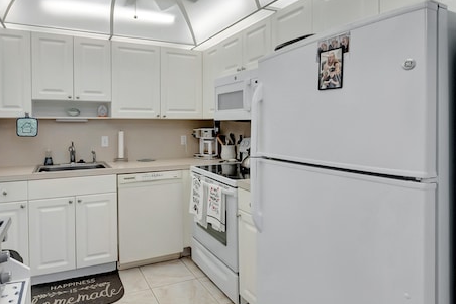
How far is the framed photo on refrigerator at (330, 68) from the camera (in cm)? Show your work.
Edges: (331, 48), (330, 89)
Real size ≈ 15.7 cm
Size in pixels = √((331 − 330)² + (89 − 48)²) = 41 px
Focal length ≈ 300 px
Distance from the camera = focal length × real size / size in pixels = 300 × 15.7 / 41 = 114.9 cm
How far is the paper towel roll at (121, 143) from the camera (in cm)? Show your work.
Edges: (121, 130), (121, 159)
Real size ≈ 30.9 cm
Size in pixels = 159 − 130 = 29 px
Distance from the camera = focal length × real size / size in pixels = 300 × 30.9 / 29 = 319.7 cm
